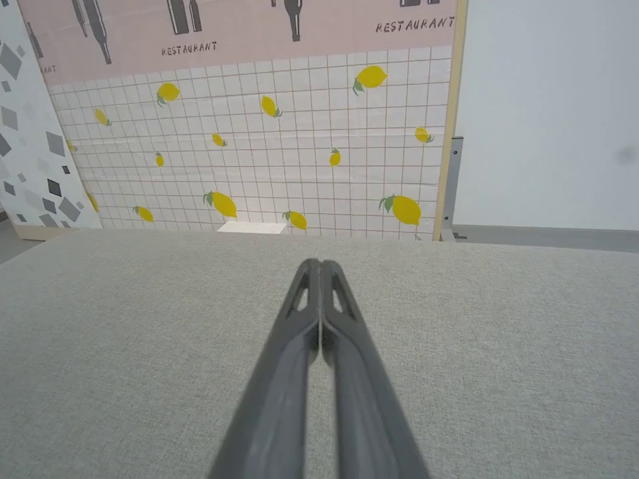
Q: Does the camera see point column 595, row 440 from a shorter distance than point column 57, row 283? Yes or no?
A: yes
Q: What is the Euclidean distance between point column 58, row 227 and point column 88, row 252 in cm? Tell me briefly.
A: Estimated: 114.9 centimeters.
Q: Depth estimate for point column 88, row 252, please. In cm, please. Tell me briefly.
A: About 50.2 centimeters from the camera.
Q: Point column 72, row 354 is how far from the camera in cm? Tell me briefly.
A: I'd estimate 30.0 centimeters.
